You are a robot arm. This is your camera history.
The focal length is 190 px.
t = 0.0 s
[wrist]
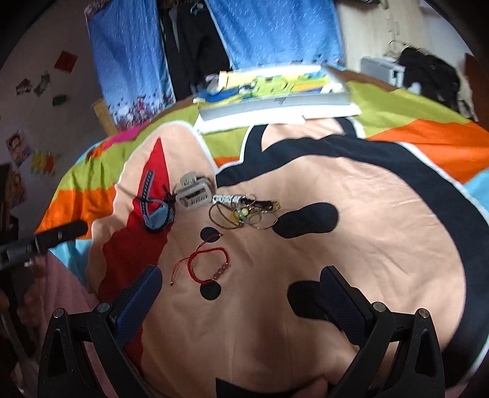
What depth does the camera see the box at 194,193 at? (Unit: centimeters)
30.7 centimeters.
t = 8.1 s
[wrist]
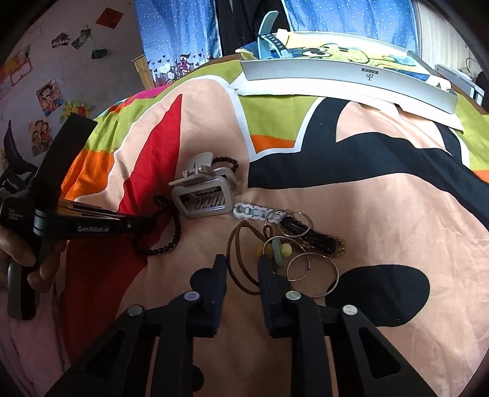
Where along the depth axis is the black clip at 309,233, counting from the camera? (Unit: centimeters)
16.2 centimeters.
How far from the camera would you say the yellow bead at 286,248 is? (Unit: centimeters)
15.2 centimeters.
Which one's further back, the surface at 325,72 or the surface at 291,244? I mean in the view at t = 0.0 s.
The surface at 325,72.
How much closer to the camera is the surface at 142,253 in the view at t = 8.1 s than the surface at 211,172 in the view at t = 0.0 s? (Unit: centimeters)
18.7 centimeters.
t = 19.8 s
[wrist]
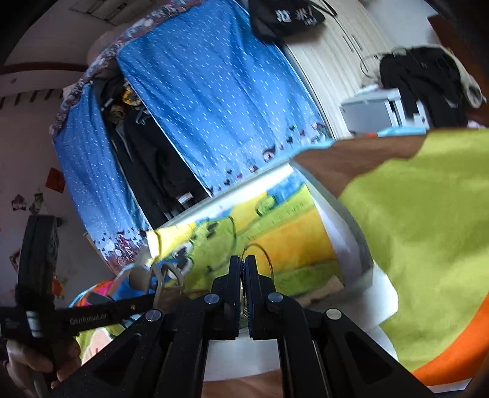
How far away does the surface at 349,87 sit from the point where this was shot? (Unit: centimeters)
65.2 centimeters.
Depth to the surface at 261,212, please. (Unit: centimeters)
28.8 centimeters.
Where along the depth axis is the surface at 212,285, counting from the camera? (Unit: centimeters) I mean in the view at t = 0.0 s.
21.7 centimeters.
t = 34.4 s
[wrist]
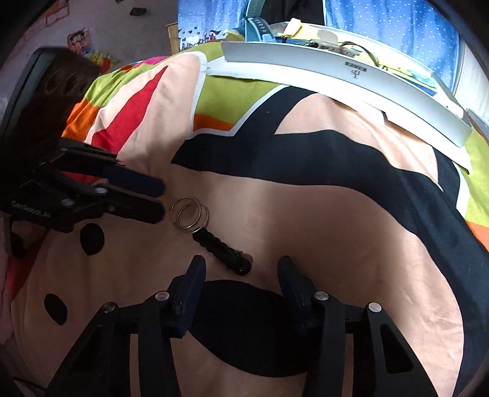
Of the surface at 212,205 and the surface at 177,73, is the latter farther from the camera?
Yep.
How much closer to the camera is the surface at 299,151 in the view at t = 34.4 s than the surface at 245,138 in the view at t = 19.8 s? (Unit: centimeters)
65.6 centimeters.
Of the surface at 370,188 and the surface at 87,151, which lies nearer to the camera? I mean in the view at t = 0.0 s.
The surface at 370,188.
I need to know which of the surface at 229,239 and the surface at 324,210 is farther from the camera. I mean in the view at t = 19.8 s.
The surface at 229,239.
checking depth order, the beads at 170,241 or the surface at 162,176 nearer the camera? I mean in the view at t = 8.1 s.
The beads at 170,241.
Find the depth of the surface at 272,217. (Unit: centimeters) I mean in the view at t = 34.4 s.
13.5 centimeters.
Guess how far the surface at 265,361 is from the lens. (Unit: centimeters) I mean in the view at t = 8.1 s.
9.7 centimeters.
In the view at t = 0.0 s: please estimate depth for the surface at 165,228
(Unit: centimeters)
31.2 centimeters.
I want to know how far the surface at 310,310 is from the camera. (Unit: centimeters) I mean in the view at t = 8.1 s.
6.6 centimeters.
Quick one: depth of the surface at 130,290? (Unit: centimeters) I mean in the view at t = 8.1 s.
13.7 centimeters.
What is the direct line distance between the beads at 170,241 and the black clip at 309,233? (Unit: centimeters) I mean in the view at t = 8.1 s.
13.3 centimeters.
